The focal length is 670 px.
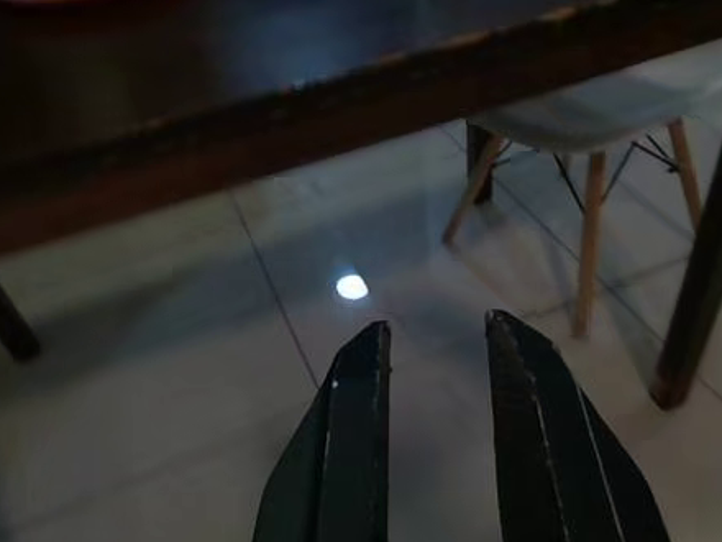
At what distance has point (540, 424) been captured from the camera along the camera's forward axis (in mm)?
81

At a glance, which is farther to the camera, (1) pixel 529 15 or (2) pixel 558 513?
(1) pixel 529 15

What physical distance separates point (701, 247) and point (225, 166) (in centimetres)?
68.5

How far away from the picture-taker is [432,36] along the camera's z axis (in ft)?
1.413

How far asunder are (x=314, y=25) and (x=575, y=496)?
442 millimetres

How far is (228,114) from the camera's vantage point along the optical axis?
0.392 metres

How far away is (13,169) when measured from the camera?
37.5cm

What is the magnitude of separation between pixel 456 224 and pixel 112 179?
1040mm

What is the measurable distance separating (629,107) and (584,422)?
1008 millimetres

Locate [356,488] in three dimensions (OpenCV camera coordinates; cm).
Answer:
(0.0, 2.3, 7.3)

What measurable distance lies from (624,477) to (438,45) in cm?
38.5

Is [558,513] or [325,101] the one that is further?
[325,101]

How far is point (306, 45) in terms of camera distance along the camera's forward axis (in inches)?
17.37

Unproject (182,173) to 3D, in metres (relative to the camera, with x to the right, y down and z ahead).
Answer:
(-0.105, -0.058, 0.401)

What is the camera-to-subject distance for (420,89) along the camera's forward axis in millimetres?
428

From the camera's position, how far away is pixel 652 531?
7.1 centimetres

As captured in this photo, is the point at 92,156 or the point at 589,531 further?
the point at 92,156

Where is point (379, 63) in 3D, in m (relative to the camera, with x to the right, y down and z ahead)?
(0.012, -0.129, 0.414)

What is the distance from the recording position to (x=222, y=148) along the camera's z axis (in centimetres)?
40.1

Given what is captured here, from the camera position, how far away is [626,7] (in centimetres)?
45.9

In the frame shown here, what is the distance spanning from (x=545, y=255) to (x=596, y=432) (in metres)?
1.285
